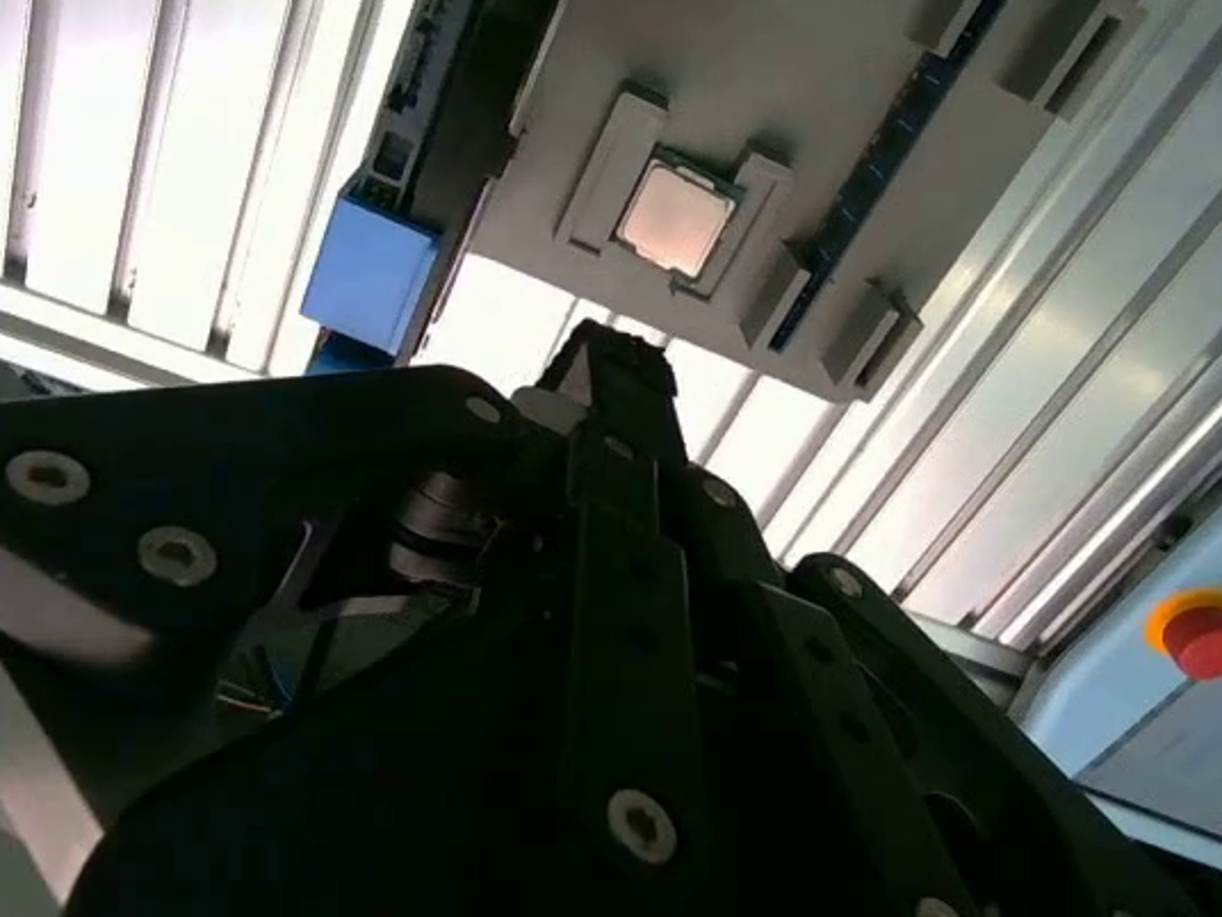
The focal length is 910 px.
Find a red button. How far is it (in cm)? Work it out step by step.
Location: (1207, 642)
Endpoints: (1208, 607), (1208, 678)
Size in the image = 678 − 607 = 71 px
True size ≈ 2.9 cm
Depth = focal length × true size / size in the image = 910 × 2.9 / 71 = 37.2 cm
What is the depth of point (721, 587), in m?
0.107
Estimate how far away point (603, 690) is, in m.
0.075
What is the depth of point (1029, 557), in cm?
40.8
